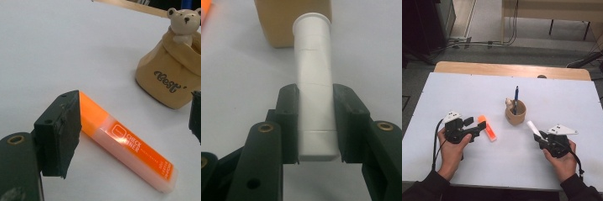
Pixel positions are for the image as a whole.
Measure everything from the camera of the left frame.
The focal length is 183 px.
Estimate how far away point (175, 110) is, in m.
0.237
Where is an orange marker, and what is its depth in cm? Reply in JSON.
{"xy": [128, 147], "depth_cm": 15.1}
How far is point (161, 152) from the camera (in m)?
0.183
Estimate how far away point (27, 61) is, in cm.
18.7
